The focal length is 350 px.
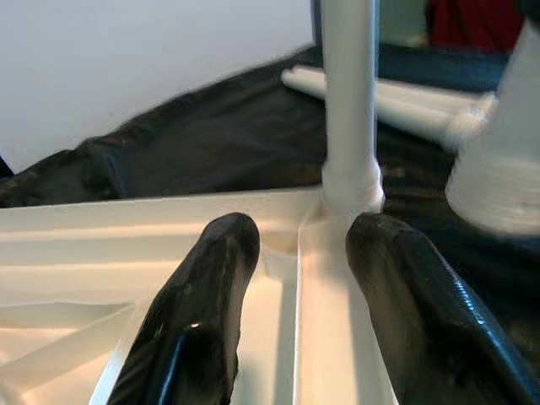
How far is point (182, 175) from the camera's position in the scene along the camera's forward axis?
0.396 m

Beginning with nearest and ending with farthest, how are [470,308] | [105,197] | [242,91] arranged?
1. [470,308]
2. [105,197]
3. [242,91]

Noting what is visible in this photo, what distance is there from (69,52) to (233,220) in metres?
0.536

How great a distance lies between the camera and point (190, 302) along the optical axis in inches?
2.43

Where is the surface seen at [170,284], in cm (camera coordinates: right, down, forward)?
(-2.1, 1.7, 6.8)

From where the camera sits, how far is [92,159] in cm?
48.0

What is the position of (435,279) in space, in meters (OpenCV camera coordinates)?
(0.030, 0.015, 0.064)

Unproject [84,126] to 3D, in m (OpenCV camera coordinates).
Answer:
(-0.292, -0.113, 0.528)

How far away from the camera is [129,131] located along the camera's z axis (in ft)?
1.717

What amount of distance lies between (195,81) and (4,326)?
1.629 feet

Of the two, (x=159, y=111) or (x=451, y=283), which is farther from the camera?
(x=159, y=111)

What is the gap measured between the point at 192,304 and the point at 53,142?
21.77 inches

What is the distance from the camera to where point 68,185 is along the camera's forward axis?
0.440 m

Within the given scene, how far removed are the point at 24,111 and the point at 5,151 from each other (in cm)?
6.0

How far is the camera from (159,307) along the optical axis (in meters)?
0.063

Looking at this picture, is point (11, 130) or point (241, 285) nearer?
point (241, 285)

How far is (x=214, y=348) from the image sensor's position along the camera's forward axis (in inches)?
2.41

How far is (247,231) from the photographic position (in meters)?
0.093

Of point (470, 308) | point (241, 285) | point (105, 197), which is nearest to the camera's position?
point (470, 308)

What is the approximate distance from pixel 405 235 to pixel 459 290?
0.055ft

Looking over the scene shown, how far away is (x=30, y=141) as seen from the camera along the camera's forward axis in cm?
48.7

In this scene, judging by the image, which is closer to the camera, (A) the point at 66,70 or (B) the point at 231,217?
(B) the point at 231,217

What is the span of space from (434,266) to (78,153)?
55.1 cm
